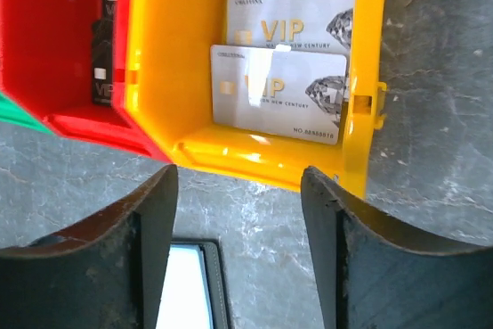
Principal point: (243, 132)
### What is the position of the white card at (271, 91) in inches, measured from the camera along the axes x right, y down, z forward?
(0.7, -1.0, 8.5)

